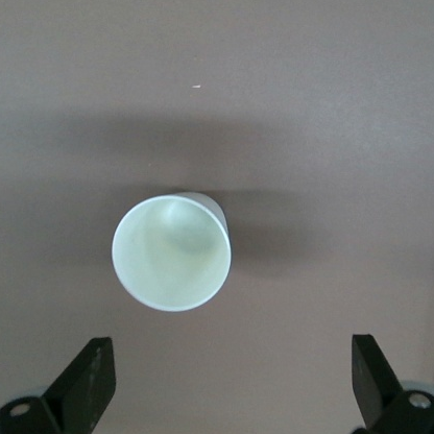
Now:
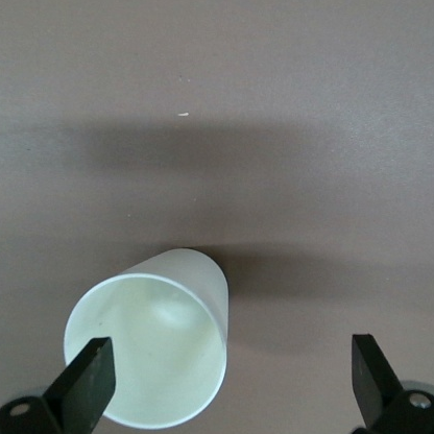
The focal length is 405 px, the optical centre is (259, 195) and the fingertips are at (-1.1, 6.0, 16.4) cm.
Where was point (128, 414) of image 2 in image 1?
[154, 299]
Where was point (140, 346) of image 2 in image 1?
[159, 263]
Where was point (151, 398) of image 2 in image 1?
[169, 292]
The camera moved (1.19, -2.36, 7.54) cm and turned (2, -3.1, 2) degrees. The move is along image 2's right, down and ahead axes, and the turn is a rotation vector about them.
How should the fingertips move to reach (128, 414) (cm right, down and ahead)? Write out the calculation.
In image 1: (154, 299)
Lens distortion: small
Without the rotation = (154, 299) rotated by (-2, 3.1, -2) degrees = (180, 316)
Parallax in y = 316 - 414 = -98 px
Pixels from centre = 316 - 195 = 121 px
Depth = (focal length * move down - pixels from centre * move ahead) / parallax = (405 * (-2.36) - 121 * 7.54) / (-98) = (-955.8 - 912.34) / (-98) = -1868.14 / (-98) = 19.1 cm
Right of the camera: about -6.2 cm
Down from the camera: about 10.5 cm
From the fingertips = (right, down, depth) - fingertips = (-6.2, 10.5, 19.1) - (-1.1, 6.0, 16.4) = (-5.1, 4.5, 2.7) cm
Between the fingers? no
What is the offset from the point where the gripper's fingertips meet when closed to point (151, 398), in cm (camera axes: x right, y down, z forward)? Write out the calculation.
In image 1: (169, 292)
Lens distortion: small
Without the rotation = (169, 292) rotated by (-2, 3.1, -2) degrees = (195, 309)
Parallax in y = 309 - 398 = -89 px
Pixels from centre = 309 - 195 = 114 px
Depth = (focal length * move down - pixels from centre * move ahead) / parallax = (405 * (-2.36) - 114 * 7.54) / (-89) = (-955.8 - 859.56) / (-89) = -1815.36 / (-89) = 20.4 cm
Right of the camera = (x - centre x) * depth / focal length = (151 - 259) * 20.4 / 405 = -5.4 cm
Down from the camera = (y - centre y) * depth / focal length = (398 - 195) * 20.4 / 405 = 10.2 cm
From the fingertips = (right, down, depth) - fingertips = (-5.4, 10.2, 20.4) - (-1.1, 6.0, 16.4) = (-4.3, 4.2, 4.0) cm
Between the fingers? no
